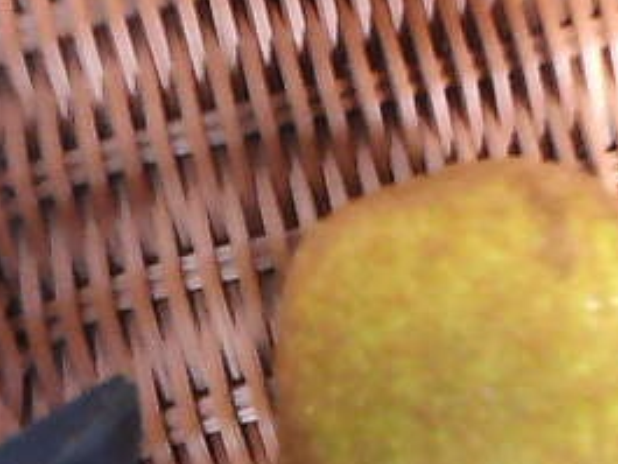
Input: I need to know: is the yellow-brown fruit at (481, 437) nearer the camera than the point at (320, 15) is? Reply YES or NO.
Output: YES
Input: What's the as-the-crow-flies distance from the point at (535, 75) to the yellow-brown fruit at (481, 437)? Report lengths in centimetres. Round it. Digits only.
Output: 7
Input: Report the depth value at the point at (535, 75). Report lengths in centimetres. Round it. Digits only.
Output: 17
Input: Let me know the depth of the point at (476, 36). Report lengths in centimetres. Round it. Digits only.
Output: 17
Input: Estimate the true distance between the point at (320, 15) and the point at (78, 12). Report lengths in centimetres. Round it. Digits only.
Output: 4
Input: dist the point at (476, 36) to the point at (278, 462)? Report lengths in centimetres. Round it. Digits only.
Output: 7
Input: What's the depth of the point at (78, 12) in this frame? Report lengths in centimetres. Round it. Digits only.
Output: 17
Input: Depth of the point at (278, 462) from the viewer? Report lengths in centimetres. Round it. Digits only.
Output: 13
